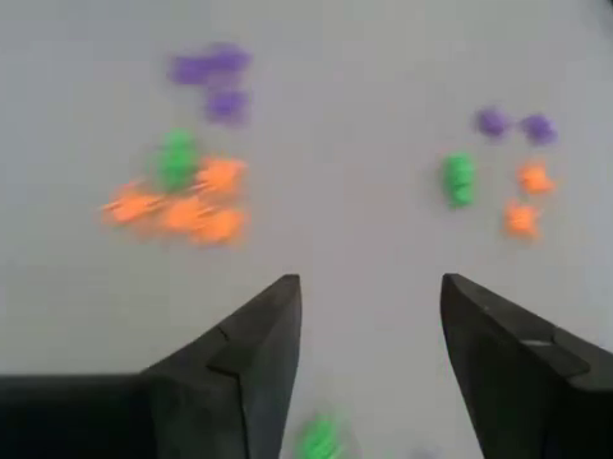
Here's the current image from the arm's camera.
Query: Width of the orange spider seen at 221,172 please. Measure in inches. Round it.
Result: 1
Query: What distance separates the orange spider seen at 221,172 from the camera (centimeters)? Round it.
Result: 25
